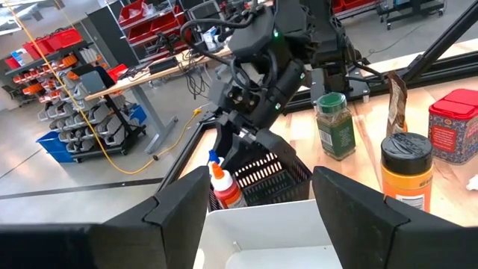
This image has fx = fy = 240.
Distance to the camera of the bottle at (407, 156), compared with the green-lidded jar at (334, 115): closer.
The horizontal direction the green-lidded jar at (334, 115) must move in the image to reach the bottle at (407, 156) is right.
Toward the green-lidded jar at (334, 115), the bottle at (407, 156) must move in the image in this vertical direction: up.
